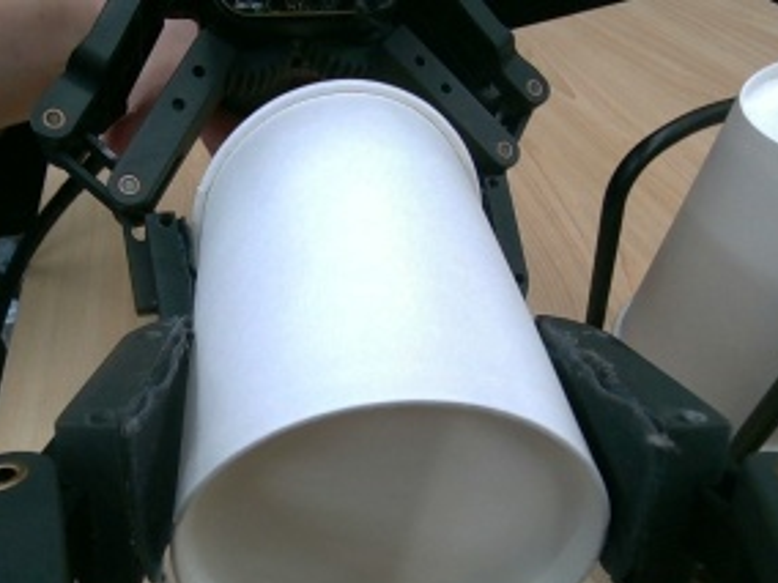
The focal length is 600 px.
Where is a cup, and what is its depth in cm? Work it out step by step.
Position in the image: (393, 504)
Opposite edges: (193, 366), (549, 366)
Apparent size = 549 - 193 = 356 px
Actual size ≈ 4.6 cm
Depth = focal length × actual size / apparent size = 600 × 4.6 / 356 = 7.8 cm
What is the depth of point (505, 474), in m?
0.072
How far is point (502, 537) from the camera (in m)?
0.077
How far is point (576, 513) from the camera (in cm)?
7.2
